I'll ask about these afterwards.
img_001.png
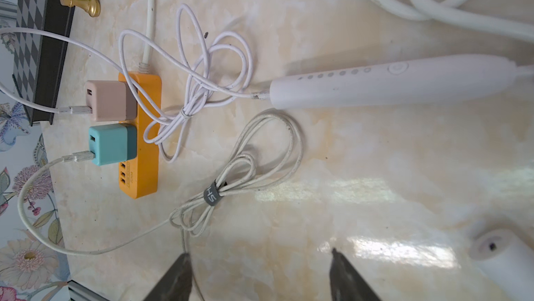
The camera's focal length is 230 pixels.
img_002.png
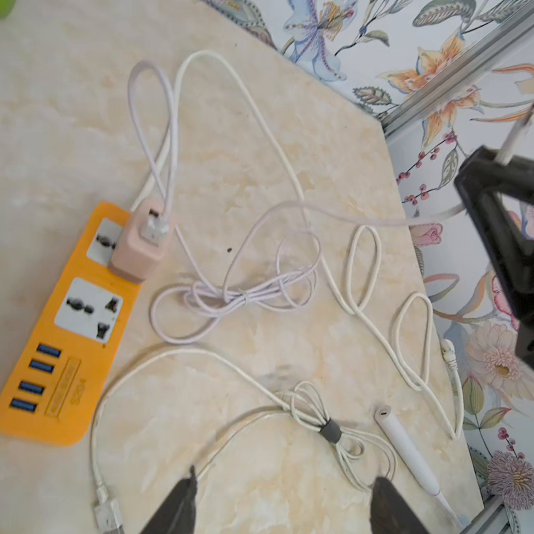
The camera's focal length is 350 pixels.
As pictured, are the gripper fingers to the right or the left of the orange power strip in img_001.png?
right
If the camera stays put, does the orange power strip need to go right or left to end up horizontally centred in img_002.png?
right
